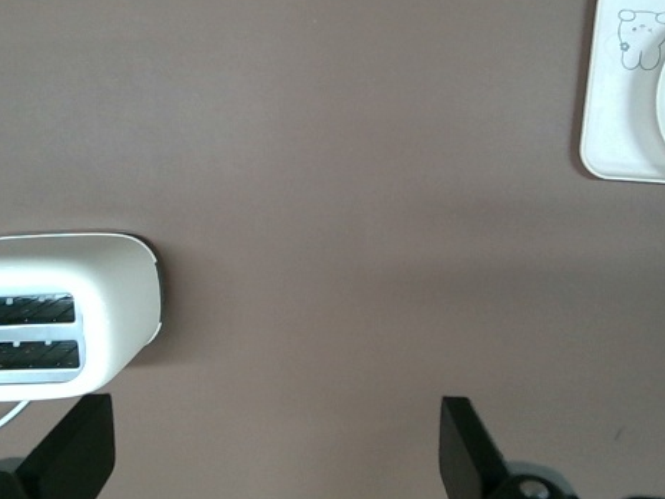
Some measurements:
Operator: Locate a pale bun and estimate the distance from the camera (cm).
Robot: no pale bun in view
